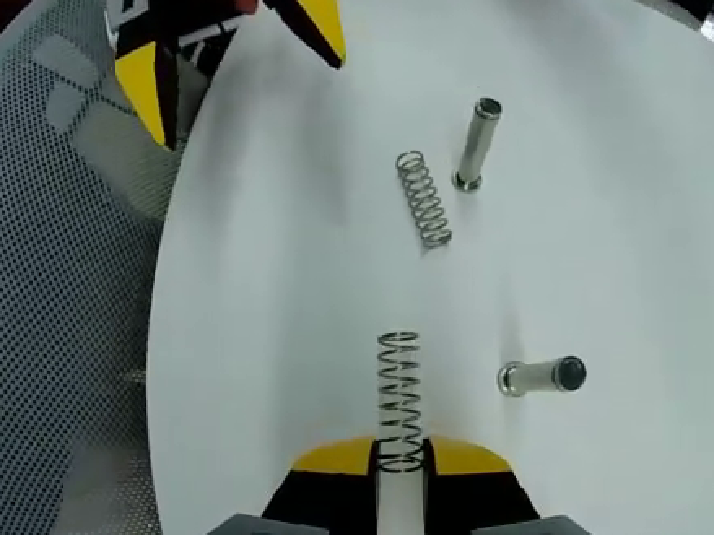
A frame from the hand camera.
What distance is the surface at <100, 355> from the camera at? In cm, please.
17.6
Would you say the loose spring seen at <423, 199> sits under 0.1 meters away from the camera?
no
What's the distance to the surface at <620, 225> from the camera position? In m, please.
0.165
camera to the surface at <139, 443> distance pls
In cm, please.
17.5
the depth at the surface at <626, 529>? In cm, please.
10.2
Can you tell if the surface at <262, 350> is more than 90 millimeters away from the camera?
yes
